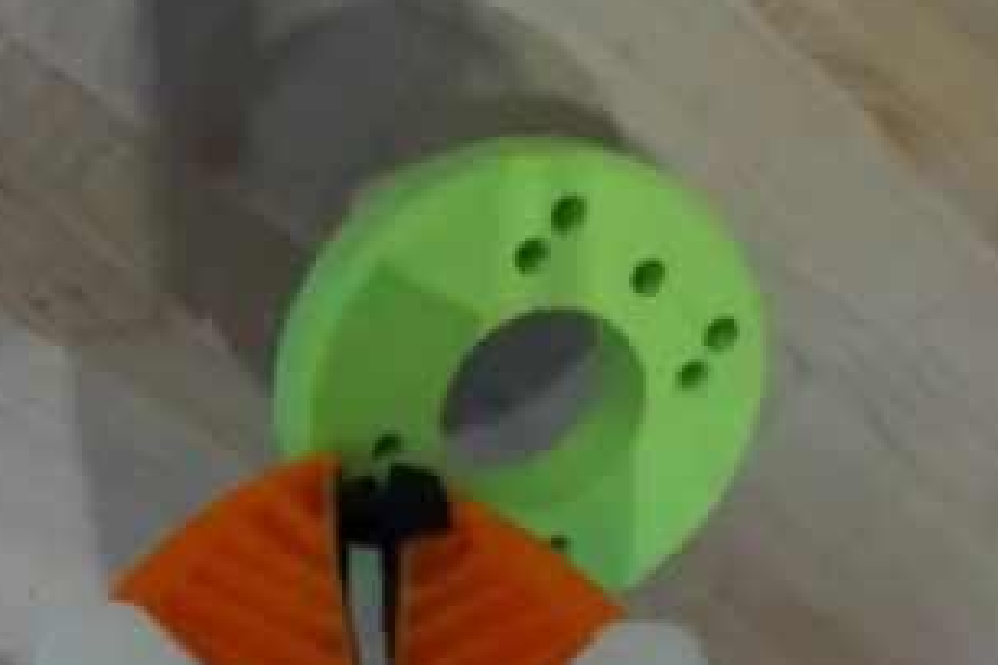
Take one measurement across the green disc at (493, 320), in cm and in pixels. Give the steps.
True size ≈ 8.2 cm
Endpoints: (320, 247), (755, 431)
Apparent size = √((755 - 320)² + (431 - 247)²) = 472 px
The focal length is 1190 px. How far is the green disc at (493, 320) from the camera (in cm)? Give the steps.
Distance from the camera = focal length × true size / apparent size = 1190 × 8.2 / 472 = 20.7 cm
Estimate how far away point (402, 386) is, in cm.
19.5
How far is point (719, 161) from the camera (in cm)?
24.5
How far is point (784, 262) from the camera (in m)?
0.259
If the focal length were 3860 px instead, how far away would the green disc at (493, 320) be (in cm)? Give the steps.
Distance from the camera = focal length × true size / apparent size = 3860 × 8.2 / 472 = 67.1 cm
